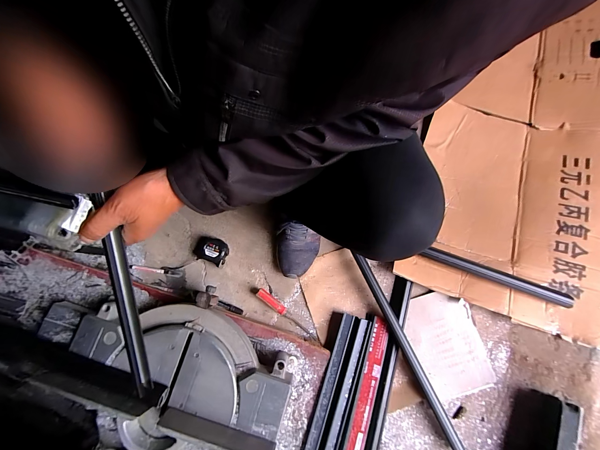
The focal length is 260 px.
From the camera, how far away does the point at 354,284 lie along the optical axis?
0.67 meters

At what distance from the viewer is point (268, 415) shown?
0.52 m

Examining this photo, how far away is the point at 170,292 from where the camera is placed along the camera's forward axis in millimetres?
660

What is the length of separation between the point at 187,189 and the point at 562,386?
33.72 inches

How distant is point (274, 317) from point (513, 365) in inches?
22.74

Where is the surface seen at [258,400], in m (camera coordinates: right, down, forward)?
(-0.085, 0.358, 0.525)

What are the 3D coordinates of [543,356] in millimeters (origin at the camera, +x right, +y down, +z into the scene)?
(559, 303, 594)

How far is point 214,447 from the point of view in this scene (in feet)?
1.49

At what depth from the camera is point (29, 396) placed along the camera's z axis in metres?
0.59

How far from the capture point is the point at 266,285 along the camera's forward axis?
67.6cm

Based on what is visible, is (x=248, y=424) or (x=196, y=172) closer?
(x=196, y=172)

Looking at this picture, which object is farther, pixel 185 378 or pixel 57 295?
pixel 57 295

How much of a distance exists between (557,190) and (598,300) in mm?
275

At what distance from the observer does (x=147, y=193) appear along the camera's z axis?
291mm

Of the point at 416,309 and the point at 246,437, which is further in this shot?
the point at 416,309

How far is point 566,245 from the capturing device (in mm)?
618

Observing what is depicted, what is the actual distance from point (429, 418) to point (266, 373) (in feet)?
1.30

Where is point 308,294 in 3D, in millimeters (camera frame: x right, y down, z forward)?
(22, 180, 669)

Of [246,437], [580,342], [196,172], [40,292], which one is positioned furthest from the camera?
[40,292]

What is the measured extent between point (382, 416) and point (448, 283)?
34.1cm

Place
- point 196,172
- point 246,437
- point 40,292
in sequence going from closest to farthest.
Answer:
1. point 196,172
2. point 246,437
3. point 40,292

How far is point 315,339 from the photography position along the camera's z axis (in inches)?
25.23

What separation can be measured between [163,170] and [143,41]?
151 mm
